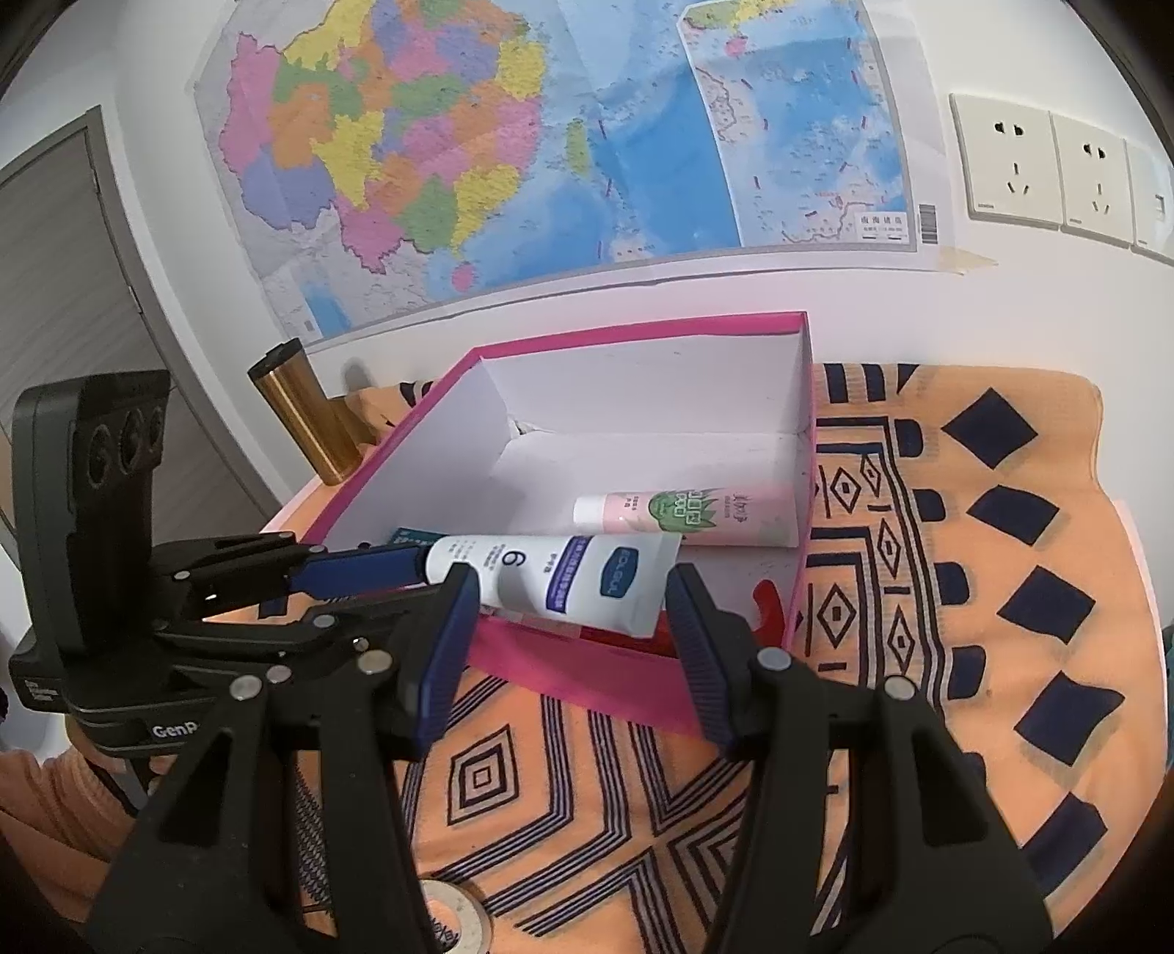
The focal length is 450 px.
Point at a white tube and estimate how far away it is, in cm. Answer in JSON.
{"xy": [544, 573], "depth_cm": 13.5}
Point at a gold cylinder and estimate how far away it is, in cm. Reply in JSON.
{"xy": [309, 419], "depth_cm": 50.3}
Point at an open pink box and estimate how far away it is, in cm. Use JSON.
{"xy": [633, 334], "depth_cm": 32.5}
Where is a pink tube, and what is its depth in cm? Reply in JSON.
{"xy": [683, 514], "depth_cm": 27.4}
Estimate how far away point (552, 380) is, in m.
0.39
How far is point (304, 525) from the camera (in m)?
0.49
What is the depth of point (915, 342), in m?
0.25
